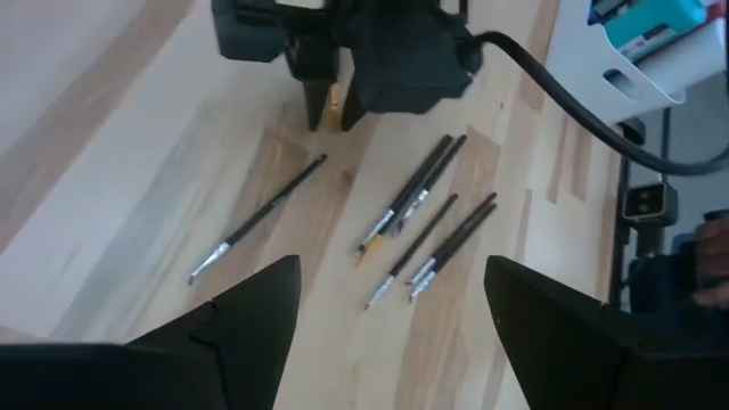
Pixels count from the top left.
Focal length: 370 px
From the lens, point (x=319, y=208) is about 11.5 in away.
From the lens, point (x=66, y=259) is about 8.5 in away.
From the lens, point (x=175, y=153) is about 10.1 in away.
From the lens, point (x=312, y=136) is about 11.9 in away.
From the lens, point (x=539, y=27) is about 18.5 in away.
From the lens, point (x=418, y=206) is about 12.9 in away.
